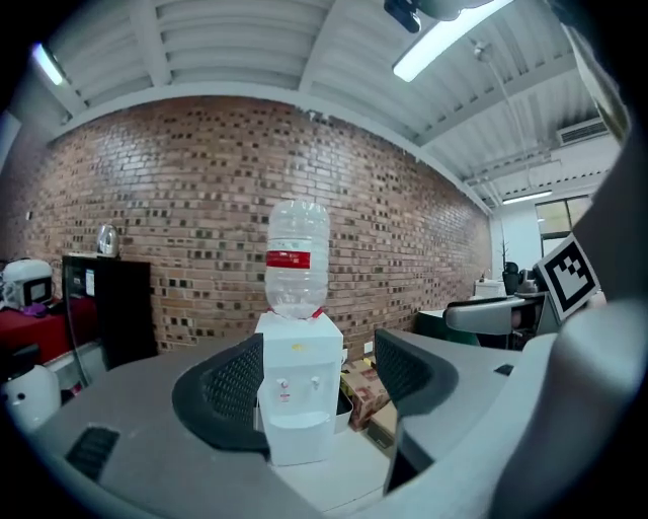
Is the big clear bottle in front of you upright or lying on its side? The bottle is standing vertically on top of the white water dispenser.
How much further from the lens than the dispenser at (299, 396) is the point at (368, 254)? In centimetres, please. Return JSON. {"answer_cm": 73.9}
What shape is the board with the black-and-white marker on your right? It is square.
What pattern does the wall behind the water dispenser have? It has a brick pattern, with scattered darker bricks among the brownish ones.
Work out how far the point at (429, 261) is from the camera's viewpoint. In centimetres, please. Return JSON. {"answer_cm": 154.5}
